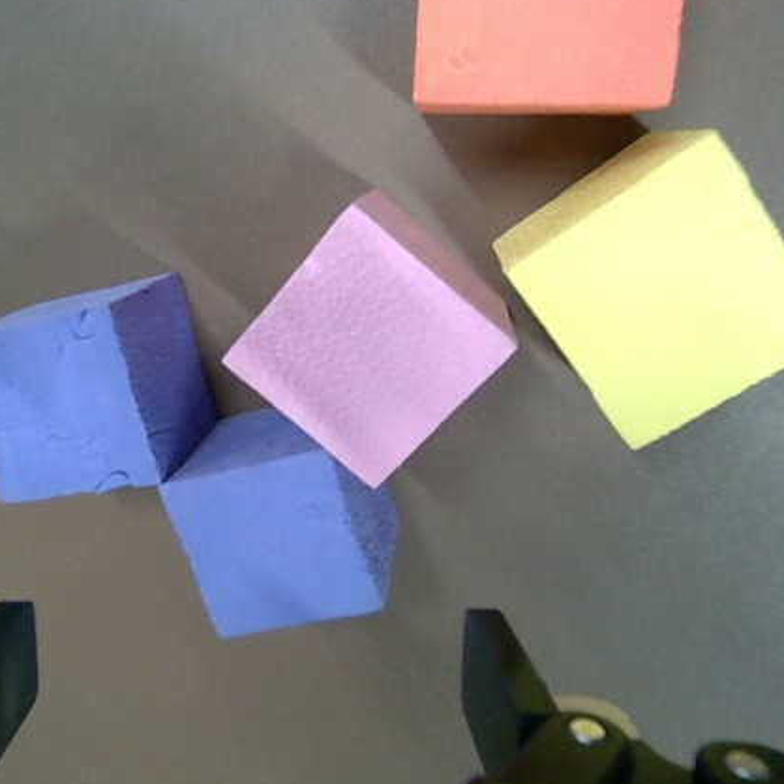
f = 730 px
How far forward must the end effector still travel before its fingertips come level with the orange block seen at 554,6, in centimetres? The forward distance from the fingertips along the gripper's pointing direction to the orange block seen at 554,6 is 2.1 cm.
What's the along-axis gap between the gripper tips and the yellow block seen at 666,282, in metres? In the pointing direction, the distance still to close between the jaws and the yellow block seen at 666,282 is 0.030 m.
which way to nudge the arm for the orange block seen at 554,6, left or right From the hand's current position, the orange block seen at 554,6 is to the right.
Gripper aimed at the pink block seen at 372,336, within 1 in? No.
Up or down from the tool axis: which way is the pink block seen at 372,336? In the gripper frame, the vertical direction toward the pink block seen at 372,336 is up.
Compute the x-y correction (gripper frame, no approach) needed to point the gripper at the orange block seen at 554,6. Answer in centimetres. To center the orange block seen at 554,6 on the tool axis, the gripper moves 7.2 cm to the right and 14.8 cm up.
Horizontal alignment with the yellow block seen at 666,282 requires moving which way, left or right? With respect to the fingers, the yellow block seen at 666,282 is located on the right.
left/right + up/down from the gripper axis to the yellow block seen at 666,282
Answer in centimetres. The alignment correction needed for the yellow block seen at 666,282 in the gripper frame is 10.6 cm to the right and 8.3 cm up.
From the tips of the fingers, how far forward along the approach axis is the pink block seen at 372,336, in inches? The approach depth from the fingertips to the pink block seen at 372,336 is about 1.7 in.
